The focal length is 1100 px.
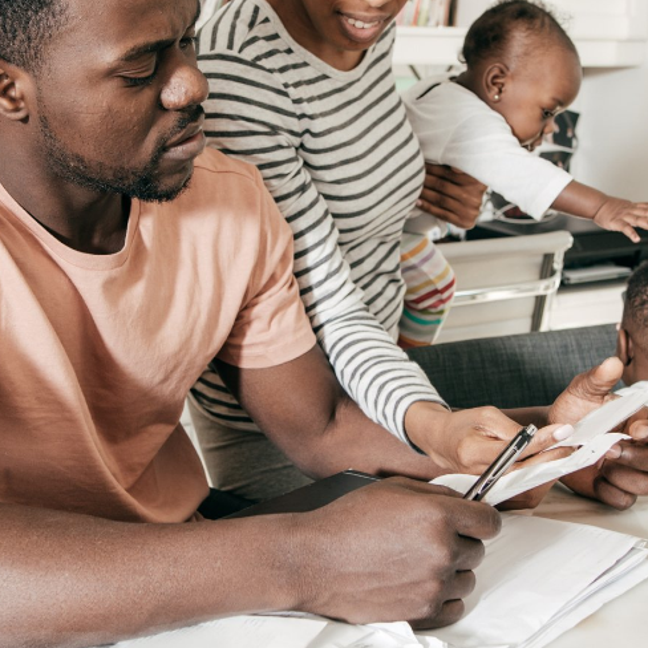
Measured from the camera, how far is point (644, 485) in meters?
1.10

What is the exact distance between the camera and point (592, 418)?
1042 mm

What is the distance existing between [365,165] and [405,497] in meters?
0.66

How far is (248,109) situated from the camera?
127cm

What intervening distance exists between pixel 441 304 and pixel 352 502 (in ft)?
3.82

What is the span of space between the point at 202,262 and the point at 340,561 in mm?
428

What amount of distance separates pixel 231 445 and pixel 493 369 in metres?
0.45

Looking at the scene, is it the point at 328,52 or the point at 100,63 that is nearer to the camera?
the point at 100,63

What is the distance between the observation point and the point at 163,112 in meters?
1.02

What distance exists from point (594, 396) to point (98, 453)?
523 mm

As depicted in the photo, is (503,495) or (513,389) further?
(513,389)

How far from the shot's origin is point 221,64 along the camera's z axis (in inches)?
49.7

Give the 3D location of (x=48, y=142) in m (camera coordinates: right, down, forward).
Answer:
(-0.25, -0.17, 1.03)

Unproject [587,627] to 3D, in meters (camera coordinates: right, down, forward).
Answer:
(0.21, 0.24, 0.88)

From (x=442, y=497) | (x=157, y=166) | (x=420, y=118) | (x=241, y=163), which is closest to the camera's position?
(x=442, y=497)

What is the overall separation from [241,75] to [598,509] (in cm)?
63

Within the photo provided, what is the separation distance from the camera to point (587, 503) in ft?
3.79

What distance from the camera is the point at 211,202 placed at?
119 cm

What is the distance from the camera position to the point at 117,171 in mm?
1033

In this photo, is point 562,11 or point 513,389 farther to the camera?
point 562,11

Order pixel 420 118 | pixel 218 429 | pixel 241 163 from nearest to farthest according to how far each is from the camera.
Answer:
pixel 241 163
pixel 218 429
pixel 420 118

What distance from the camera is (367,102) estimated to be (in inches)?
56.1

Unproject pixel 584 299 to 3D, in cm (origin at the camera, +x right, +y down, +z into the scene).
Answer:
(72, -7, 298)
